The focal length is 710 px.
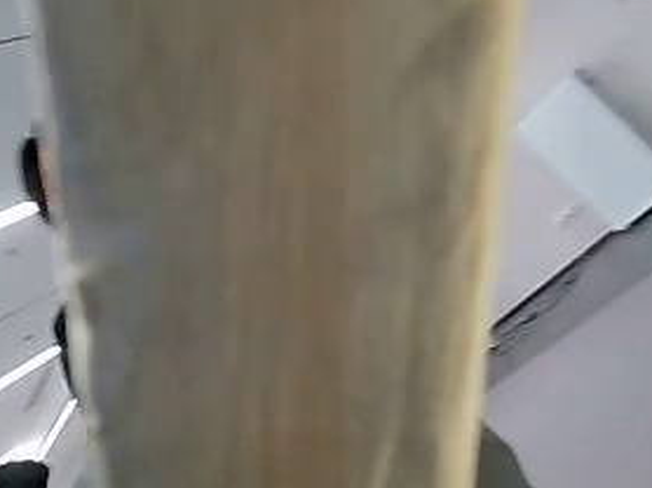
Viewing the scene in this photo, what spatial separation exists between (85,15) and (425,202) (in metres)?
0.025

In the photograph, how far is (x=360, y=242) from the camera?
0.050 metres

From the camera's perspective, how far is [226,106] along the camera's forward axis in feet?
0.159

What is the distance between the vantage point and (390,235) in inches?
1.99

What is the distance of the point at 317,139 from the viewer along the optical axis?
4.9cm

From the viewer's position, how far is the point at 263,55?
0.158 ft

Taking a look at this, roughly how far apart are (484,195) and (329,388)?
18 millimetres

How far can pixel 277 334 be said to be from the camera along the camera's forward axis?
5.1 cm

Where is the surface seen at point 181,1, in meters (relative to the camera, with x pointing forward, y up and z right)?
(0.047, 0.015, -0.009)

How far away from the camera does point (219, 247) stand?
0.050 meters

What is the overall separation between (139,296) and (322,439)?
0.017 meters

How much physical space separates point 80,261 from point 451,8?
30 mm

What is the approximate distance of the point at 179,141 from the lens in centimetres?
4.9

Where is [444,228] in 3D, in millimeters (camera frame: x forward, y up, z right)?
(51, 1, 8)

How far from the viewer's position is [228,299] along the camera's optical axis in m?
0.050

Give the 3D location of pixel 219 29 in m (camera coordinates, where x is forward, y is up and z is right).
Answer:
(0.048, 0.013, -0.007)

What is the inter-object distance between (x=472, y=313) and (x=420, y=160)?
12 millimetres
